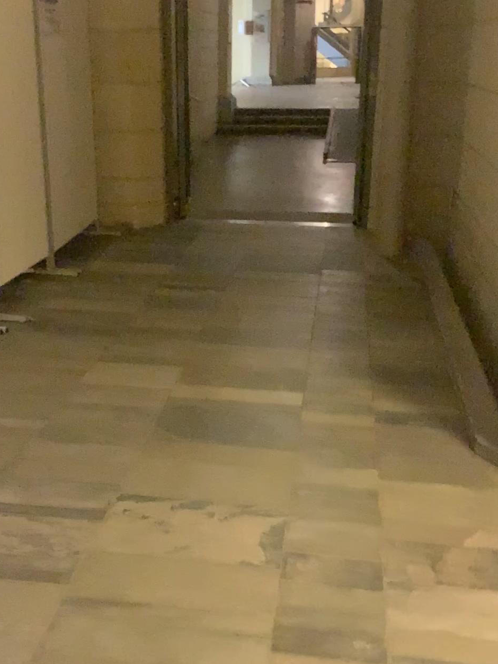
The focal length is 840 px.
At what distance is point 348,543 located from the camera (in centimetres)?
270

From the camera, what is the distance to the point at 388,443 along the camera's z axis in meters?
3.37

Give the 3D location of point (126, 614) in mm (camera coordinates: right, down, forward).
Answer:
(-337, 773, 2328)

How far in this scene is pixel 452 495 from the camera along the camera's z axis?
300cm

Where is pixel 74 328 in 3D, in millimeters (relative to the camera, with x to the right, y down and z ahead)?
(-956, -17, 4578)

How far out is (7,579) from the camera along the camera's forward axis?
2463 millimetres

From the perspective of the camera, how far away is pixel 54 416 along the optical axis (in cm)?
353

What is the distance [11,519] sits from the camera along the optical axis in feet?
9.07

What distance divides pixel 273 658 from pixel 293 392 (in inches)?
68.2

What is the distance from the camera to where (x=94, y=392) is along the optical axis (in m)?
3.77

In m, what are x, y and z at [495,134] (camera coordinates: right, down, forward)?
(1.28, -1.03, 4.42)

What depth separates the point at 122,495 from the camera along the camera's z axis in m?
2.93

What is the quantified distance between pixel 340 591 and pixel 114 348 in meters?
2.17

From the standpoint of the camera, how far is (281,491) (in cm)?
300
